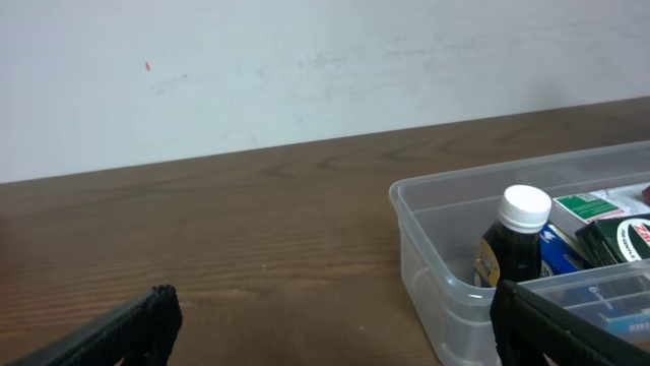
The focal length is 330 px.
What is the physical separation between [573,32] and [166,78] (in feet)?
2.32

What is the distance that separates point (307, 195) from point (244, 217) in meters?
0.09

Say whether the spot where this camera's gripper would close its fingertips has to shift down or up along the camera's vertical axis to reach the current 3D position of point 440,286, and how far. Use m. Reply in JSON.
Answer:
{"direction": "down", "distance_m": 0.027}

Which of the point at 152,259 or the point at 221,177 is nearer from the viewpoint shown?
the point at 152,259

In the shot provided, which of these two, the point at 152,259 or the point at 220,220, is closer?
the point at 152,259

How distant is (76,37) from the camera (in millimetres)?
495

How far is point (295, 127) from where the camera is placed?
1.975 feet

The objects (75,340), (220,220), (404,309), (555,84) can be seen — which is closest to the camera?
(75,340)

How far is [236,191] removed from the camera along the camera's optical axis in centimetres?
48.9

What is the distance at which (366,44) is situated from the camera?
1.790 feet

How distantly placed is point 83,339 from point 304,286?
0.883 feet

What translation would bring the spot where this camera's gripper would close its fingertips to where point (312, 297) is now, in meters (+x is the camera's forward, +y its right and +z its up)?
(0.213, -0.014, -0.072)

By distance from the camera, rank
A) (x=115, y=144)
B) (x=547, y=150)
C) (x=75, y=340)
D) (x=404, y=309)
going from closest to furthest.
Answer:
1. (x=75, y=340)
2. (x=404, y=309)
3. (x=547, y=150)
4. (x=115, y=144)

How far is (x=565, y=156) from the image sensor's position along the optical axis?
300mm

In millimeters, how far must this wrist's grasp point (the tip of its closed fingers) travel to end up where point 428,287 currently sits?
173

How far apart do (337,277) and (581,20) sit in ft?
2.05

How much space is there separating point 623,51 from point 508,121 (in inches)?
9.54

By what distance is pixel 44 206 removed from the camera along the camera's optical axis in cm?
50.2

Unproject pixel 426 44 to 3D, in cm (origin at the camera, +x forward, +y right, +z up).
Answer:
(55.6, 16.6, 23.6)

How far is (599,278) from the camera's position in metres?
0.18

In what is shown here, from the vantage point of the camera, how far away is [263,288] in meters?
0.32

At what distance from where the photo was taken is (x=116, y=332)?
6.9 cm

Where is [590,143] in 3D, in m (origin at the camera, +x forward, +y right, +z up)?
(0.521, 0.419, 0.064)

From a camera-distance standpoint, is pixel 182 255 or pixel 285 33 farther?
pixel 285 33

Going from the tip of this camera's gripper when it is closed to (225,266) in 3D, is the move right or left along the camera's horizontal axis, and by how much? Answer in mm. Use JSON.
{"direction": "left", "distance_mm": 108}

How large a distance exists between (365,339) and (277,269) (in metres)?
0.12

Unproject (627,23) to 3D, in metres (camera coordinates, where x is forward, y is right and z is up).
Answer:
(0.585, 0.535, 0.286)
